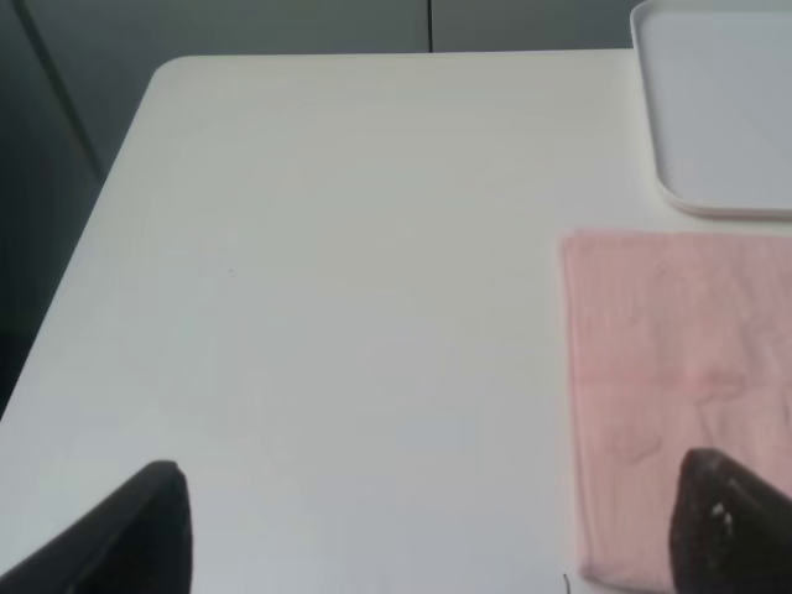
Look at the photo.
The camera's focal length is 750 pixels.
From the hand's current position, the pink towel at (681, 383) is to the right.
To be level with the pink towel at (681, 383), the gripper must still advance 288 millimeters.
